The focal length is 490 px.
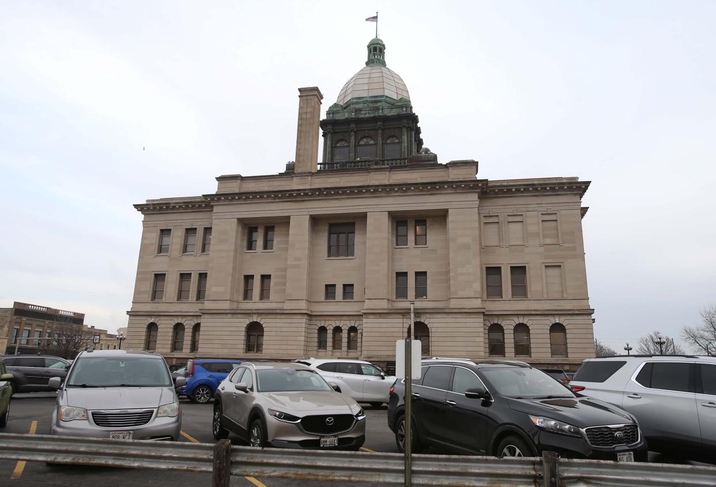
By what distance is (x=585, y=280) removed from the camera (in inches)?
1366

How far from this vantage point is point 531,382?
8539mm

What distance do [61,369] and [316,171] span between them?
24343 millimetres

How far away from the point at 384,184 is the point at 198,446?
3307cm

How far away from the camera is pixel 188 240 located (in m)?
43.4

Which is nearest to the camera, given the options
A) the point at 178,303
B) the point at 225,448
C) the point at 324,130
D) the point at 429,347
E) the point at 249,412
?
the point at 225,448

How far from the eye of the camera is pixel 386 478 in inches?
186

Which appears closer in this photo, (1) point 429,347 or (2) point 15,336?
(1) point 429,347

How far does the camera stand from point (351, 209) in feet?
125

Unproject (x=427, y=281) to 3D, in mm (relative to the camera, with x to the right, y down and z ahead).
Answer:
(5166, 2808, 36656)

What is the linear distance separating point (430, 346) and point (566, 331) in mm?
9380

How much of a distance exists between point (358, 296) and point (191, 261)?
15241 mm

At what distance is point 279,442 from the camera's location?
817 centimetres

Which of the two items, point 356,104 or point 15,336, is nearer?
point 356,104

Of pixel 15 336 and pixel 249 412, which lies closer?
pixel 249 412

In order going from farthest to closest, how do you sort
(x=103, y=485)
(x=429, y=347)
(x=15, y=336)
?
(x=15, y=336), (x=429, y=347), (x=103, y=485)

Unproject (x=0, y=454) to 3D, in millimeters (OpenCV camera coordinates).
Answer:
(-3911, 2314, 5398)

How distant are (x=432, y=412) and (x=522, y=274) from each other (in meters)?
29.1

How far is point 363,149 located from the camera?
4962 cm

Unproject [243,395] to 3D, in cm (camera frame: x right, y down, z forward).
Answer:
(-227, 301, 977)

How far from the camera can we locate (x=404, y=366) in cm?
627

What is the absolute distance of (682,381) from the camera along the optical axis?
28.3 feet

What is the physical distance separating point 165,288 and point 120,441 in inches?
1545
